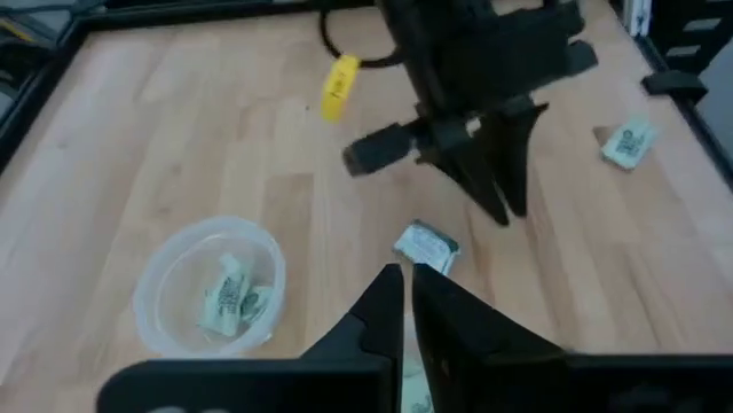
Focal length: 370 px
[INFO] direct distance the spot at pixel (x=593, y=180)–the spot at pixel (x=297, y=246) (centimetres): 27.6
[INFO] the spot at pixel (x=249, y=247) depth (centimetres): 30.6
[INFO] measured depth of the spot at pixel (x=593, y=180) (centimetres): 33.8
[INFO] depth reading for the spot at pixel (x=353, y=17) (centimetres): 50.5
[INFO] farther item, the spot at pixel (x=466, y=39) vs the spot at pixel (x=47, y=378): spot at pixel (x=47, y=378)
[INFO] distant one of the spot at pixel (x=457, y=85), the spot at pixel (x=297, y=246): spot at pixel (x=297, y=246)
